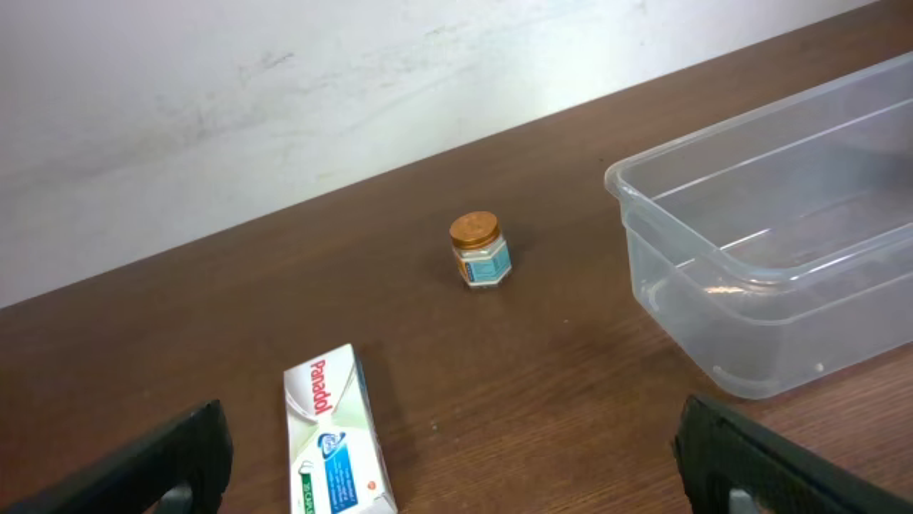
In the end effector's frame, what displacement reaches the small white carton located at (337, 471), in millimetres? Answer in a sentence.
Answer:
Go 64 mm left, 141 mm down and 101 mm forward.
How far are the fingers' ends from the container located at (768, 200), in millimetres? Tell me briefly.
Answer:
Around 330 mm, I'd say.
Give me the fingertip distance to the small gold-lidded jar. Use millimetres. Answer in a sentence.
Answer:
It's 269 mm.
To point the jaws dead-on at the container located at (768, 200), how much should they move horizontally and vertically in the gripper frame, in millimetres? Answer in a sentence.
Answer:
The alignment correction needed for the container located at (768, 200) in the tool frame is 222 mm right and 35 mm down.
